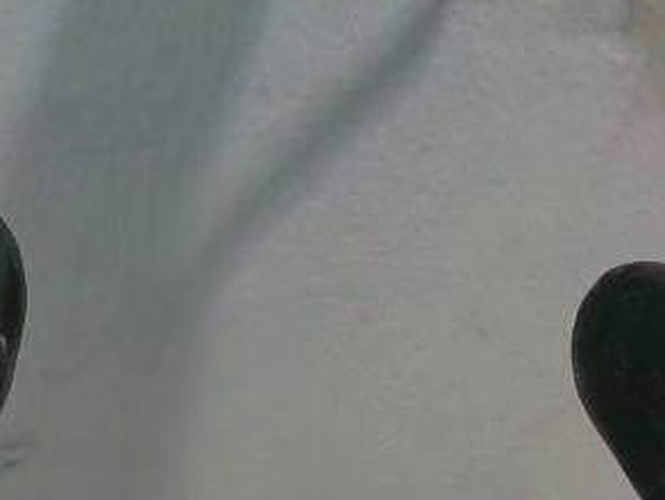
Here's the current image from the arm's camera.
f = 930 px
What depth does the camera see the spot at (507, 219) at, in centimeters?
Around 33.4 centimeters.
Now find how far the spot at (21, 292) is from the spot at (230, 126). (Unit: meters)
Around 0.165 meters.
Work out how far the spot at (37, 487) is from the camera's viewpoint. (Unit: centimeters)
Around 29.8 centimeters.
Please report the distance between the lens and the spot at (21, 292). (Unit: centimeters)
Around 9.9 centimeters.
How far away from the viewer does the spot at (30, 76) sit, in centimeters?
Around 22.3 centimeters.
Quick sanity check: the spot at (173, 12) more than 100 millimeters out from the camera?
Yes.
